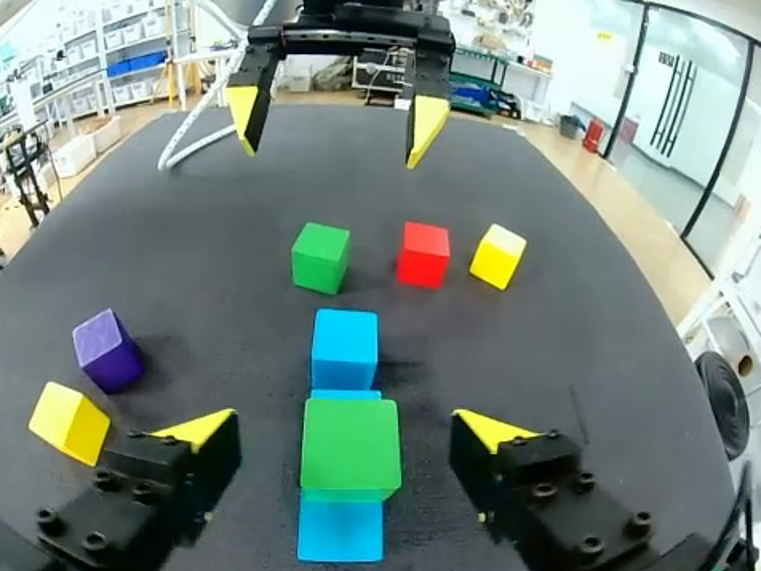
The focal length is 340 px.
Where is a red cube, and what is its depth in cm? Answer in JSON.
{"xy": [422, 259], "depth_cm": 21.3}
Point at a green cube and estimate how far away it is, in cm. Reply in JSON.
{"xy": [352, 435], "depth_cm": 9.6}
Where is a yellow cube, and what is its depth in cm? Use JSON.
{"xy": [501, 247], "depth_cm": 21.9}
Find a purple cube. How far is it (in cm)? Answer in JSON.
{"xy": [107, 354], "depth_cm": 13.6}
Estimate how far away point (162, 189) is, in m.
0.30
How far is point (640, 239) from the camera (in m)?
1.86
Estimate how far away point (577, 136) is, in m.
3.42
